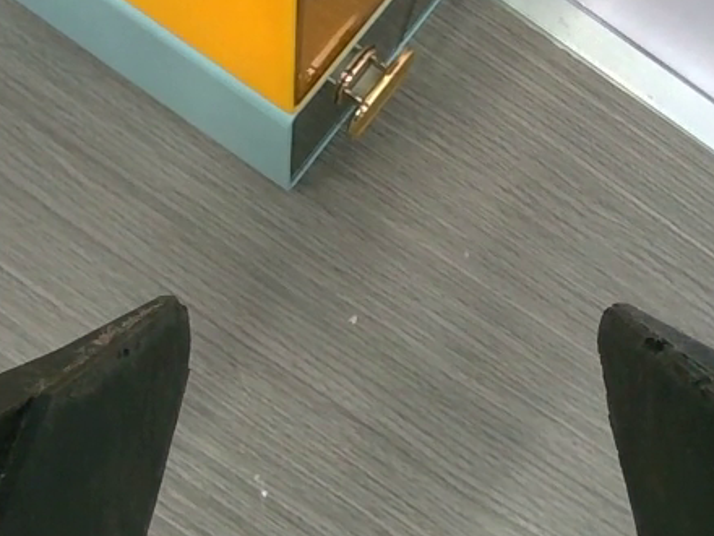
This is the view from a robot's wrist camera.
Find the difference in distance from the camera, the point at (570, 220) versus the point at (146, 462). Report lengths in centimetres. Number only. 16.0
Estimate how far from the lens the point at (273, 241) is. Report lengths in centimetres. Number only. 27.9
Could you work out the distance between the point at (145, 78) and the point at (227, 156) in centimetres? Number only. 4.3
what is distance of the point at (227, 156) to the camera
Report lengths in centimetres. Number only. 28.4
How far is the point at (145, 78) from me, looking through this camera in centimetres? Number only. 26.5
